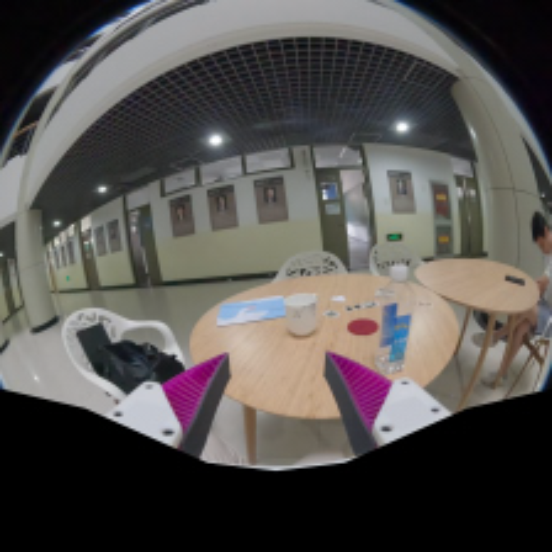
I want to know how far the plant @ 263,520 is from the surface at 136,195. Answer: Plant not found
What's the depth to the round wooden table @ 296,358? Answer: 47 cm
